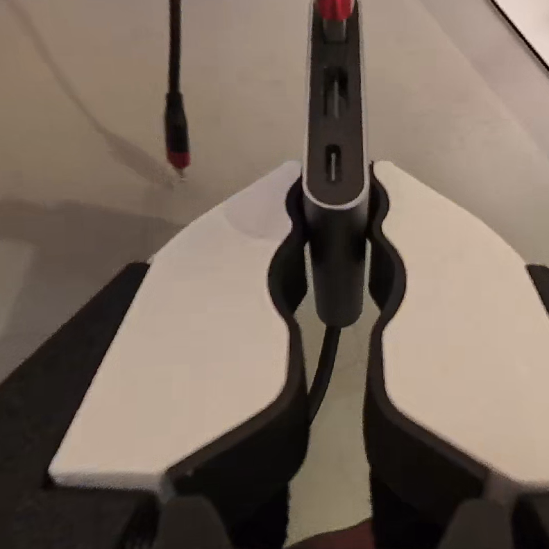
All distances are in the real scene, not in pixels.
### Pixel column 436, row 337 to pixel column 399, row 461, how far?
2cm

### Give me the range from the camera to pixel column 94, row 441.
7cm

### Find the distance between pixel column 319, row 271 and pixel column 369, row 385.
4cm

### Which has more distance from the camera: pixel column 319, row 271 or pixel column 399, row 461?
Pixel column 319, row 271

